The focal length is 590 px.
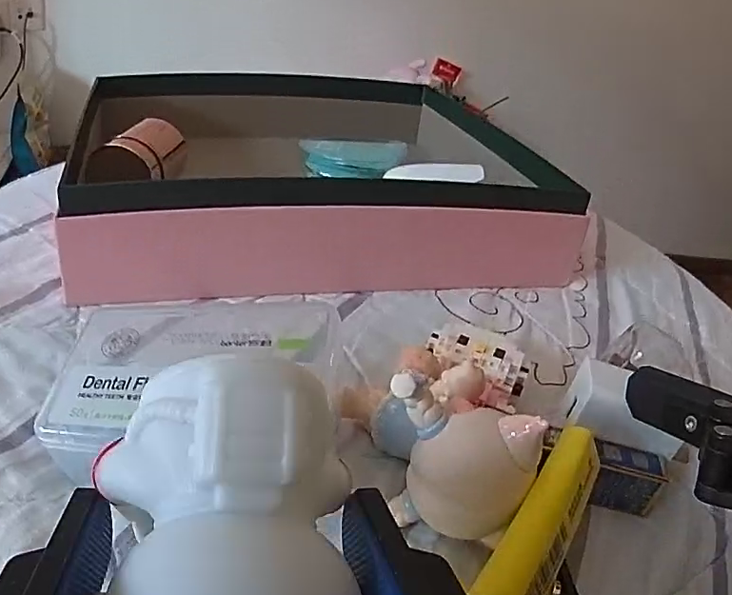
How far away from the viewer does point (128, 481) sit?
0.09 m

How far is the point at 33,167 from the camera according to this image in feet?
3.64

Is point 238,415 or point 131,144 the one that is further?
point 131,144

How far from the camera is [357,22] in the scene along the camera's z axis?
1.39 meters

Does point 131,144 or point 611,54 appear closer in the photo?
point 131,144

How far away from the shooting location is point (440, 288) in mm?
311

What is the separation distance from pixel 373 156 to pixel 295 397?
283 millimetres

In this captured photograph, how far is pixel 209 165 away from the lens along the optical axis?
1.310ft

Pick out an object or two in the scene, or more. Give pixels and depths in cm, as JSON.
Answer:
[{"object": "white figurine", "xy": [231, 516], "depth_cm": 8.6}]

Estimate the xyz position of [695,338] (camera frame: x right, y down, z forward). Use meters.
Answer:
(0.204, 0.019, 0.317)

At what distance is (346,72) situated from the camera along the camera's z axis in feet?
4.78

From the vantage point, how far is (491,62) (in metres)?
1.57

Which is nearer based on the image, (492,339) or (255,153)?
(492,339)

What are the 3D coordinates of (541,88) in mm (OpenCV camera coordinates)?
(561, -635, 1670)

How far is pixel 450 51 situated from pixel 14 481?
1.59m

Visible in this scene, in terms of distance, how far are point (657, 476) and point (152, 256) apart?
0.751 feet

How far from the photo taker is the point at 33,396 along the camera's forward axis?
7.46 inches

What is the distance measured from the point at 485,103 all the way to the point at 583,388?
1.58m
